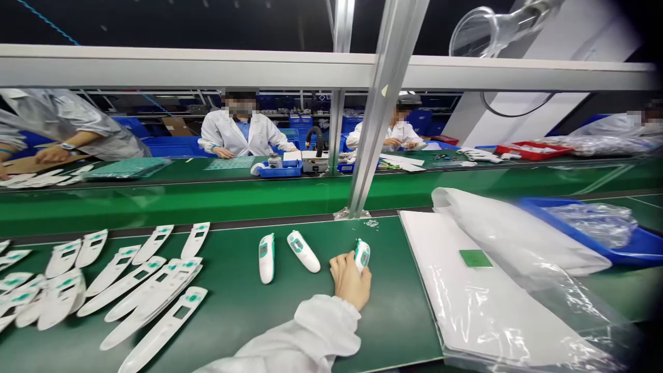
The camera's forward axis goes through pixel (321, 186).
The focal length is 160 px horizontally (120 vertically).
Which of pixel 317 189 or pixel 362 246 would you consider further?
pixel 317 189

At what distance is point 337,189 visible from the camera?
3.008ft

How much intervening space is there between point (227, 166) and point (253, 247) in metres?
0.741

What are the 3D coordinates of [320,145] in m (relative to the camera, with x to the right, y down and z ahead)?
(-0.006, -0.261, 0.785)

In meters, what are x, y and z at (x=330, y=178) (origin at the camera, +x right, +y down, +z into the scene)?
(0.045, -0.055, 0.855)

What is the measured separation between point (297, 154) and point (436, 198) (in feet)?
2.433

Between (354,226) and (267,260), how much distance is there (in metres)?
0.272

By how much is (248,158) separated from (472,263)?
1.180 metres

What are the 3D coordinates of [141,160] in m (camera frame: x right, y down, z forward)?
(-1.016, -0.196, 0.910)

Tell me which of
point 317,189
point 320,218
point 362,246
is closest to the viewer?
point 362,246

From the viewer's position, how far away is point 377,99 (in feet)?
0.884

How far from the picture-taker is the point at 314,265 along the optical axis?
1.207ft

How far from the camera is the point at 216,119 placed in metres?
1.028

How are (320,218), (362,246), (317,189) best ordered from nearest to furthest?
(362,246) < (320,218) < (317,189)

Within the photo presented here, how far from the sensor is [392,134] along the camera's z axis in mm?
1227

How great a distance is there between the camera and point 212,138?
114.6 cm

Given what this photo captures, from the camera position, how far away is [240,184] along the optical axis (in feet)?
3.300

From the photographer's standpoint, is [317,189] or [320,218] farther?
[317,189]

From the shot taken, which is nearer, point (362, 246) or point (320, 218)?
point (362, 246)

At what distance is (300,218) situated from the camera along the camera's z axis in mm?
582

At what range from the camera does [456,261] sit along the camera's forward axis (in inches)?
15.65

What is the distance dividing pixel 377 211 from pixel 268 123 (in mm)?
1113

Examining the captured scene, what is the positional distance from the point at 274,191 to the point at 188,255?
2.027ft
